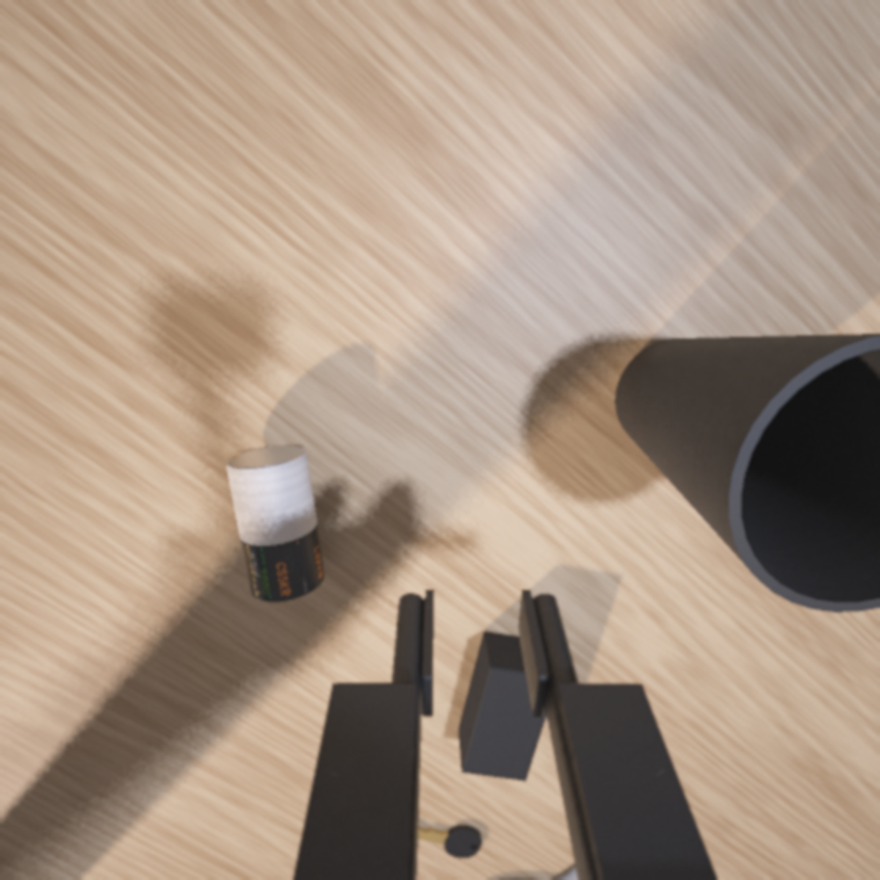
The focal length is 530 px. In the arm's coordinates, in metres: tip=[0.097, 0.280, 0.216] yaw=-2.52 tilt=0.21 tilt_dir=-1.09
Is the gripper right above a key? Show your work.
Key: pixel (454, 839)
Going straight down, the gripper lands at: (451, 460)
Gap right in the image ≈ 0.003 m
Gap up in the image ≈ -0.230 m
Image right, in the arm's axes = (cos(yaw), sin(yaw)) = (cos(-2.52), sin(-2.52)) = (-0.813, -0.582)
Image up, in the arm's axes = (-sin(yaw), cos(yaw)) = (0.582, -0.813)
Move = gap right * image right + gap up * image up = 0.003 * (-0.813, -0.582) + (-0.230) * (0.582, -0.813) = (-0.136, 0.185) m
Target = tip + move = (0.097, 0.280) + (-0.136, 0.185) = (-0.039, 0.465) m
Length of the move = sqrt((-0.136)^2 + 0.185^2) = 0.230 m
Lined up (within 0.02 m)? 0.230 >= 0.02, so no
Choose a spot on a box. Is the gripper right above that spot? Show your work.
Box: pixel (498, 714)
Going straight down, the gripper lands at: (451, 460)
Gap right in the image ≈ 0.022 m
Gap up in the image ≈ -0.118 m
Image right, in the arm's axes = (cos(yaw), sin(yaw)) = (cos(-2.52), sin(-2.52)) = (-0.813, -0.582)
Image up, in the arm's axes = (-sin(yaw), cos(yaw)) = (0.582, -0.813)
Move = gap right * image right + gap up * image up = 0.022 * (-0.813, -0.582) + (-0.118) * (0.582, -0.813) = (-0.087, 0.083) m
Target = tip + move = (0.097, 0.280) + (-0.087, 0.083) = (0.010, 0.363) m
Length of the move = sqrt((-0.087)^2 + 0.083^2) = 0.120 m
Lined up (within 0.02 m)? 0.120 >= 0.02, so no
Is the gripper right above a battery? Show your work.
Battery: pixel (277, 522)
Going straight down, the gripper lands at: (451, 460)
Gap right in the image ≈ -0.073 m
Gap up in the image ≈ -0.016 m
Image right, in the arm's axes = (cos(yaw), sin(yaw)) = (cos(-2.52), sin(-2.52)) = (-0.813, -0.582)
Image up, in the arm's axes = (-sin(yaw), cos(yaw)) = (0.582, -0.813)
Move = gap right * image right + gap up * image up = -0.073 * (-0.813, -0.582) + (-0.016) * (0.582, -0.813) = (0.050, 0.055) m
Target = tip + move = (0.097, 0.280) + (0.050, 0.055) = (0.147, 0.335) m
Length of the move = sqrt(0.050^2 + 0.055^2) = 0.074 m
Lined up (within 0.02 m)? 0.074 >= 0.02, so no
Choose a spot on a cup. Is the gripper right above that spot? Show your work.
Cup: pixel (792, 462)
Going straight down, the gripper lands at: (451, 460)
Gap right in the image ≈ 0.124 m
Gap up in the image ≈ 0.015 m
Image right, in the arm's axes = (cos(yaw), sin(yaw)) = (cos(-2.52), sin(-2.52)) = (-0.813, -0.582)
Image up, in the arm's axes = (-sin(yaw), cos(yaw)) = (0.582, -0.813)
Move = gap right * image right + gap up * image up = 0.124 * (-0.813, -0.582) + 0.015 * (0.582, -0.813) = (-0.092, -0.084) m
Target = tip + move = (0.097, 0.280) + (-0.092, -0.084) = (0.005, 0.196) m
Length of the move = sqrt((-0.092)^2 + (-0.084)^2) = 0.125 m
Lined up (within 0.02 m)? 0.125 >= 0.02, so no
